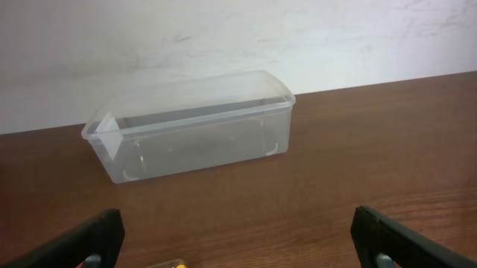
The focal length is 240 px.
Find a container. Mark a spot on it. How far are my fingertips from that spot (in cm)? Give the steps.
Where the fingertips would meet: at (236, 220), depth ≈ 9.5 cm
Container: at (188, 126), depth ≈ 34.0 cm
Forward = object depth - fingertip depth = 34.0 - 9.5 = 24.5 cm
Right of the fingertips ≈ -7.0 cm
Down from the fingertips ≈ -4.6 cm
Distance = √(forward² + right² + down²) = √(24.5² + (-7.0)² + (-4.6)²) = 25.9 cm
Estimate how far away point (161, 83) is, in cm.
58.3
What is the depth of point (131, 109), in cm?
60.4
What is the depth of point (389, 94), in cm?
59.0
